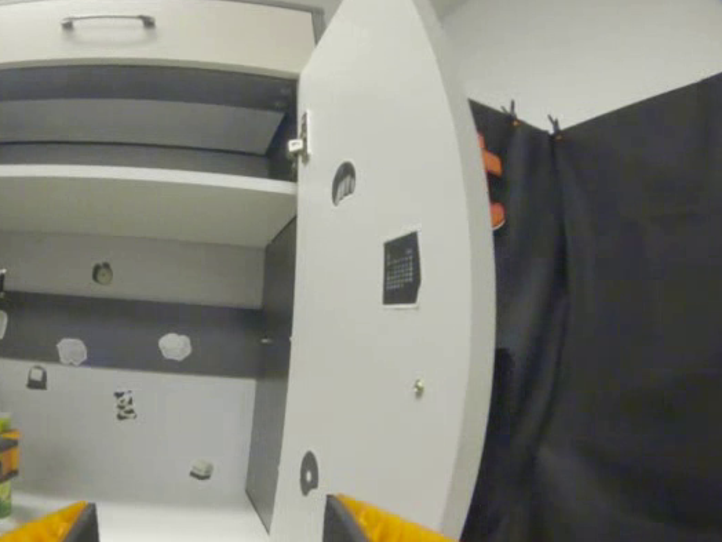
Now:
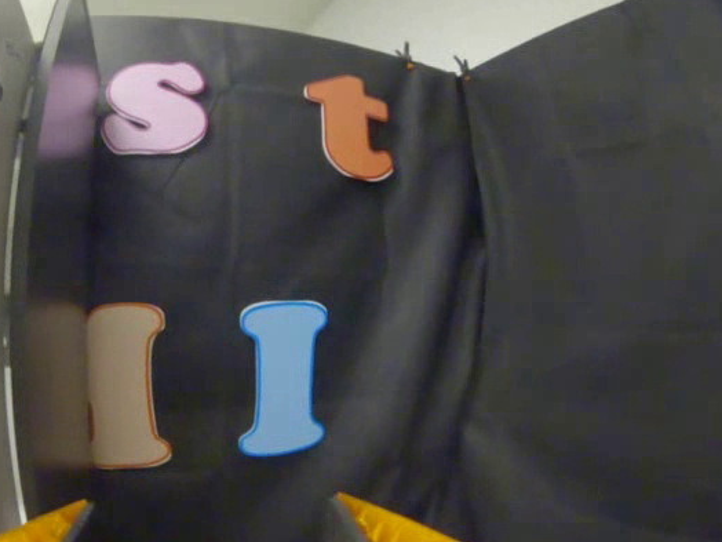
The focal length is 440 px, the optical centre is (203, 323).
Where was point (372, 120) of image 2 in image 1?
[490, 173]
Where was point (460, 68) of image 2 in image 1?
[553, 127]
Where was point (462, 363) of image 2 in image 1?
[542, 391]
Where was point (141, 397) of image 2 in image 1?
hidden
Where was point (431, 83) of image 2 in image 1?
[532, 141]
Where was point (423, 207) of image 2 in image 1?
[526, 256]
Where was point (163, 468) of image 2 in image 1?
hidden
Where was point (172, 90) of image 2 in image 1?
hidden
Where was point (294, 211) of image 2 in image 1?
hidden
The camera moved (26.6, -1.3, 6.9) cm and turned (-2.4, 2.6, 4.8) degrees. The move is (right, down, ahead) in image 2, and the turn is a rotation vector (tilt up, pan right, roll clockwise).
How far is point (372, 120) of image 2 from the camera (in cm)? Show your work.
In image 1: (490, 173)
Lens distortion: too large to triangulate
Depth ≈ 81.5 cm
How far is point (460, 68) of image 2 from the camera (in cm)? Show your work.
In image 1: (553, 127)
Lens distortion: too large to triangulate
Depth ≈ 84.7 cm
